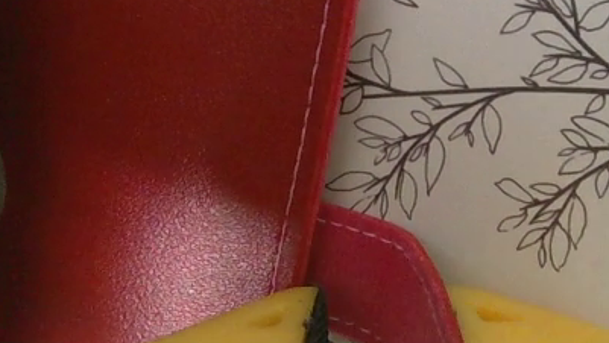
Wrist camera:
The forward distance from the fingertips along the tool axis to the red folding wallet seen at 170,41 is 1.1 cm.
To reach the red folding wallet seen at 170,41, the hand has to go left.
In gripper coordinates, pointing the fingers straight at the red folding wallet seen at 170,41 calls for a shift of 3.0 cm to the left and 4.1 cm up.
